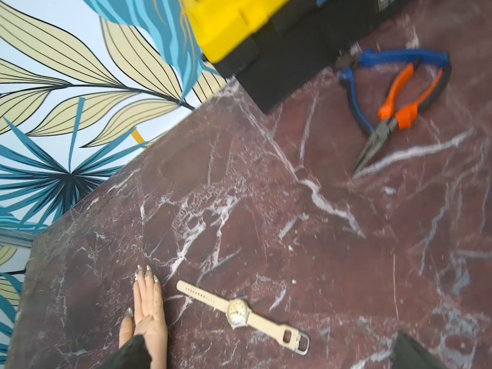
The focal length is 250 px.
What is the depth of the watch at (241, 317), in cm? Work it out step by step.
Physical size: about 3.2 cm
Endpoints: (236, 328), (248, 305)
Size in pixels = sqrt((248 - 236)^2 + (328 - 305)^2) = 26 px
Distance from the camera = focal length * physical size / size in pixels = 250 * 3.2 / 26 = 30.8 cm
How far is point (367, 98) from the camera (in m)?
0.345
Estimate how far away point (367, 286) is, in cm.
27.1
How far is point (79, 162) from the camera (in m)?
0.610
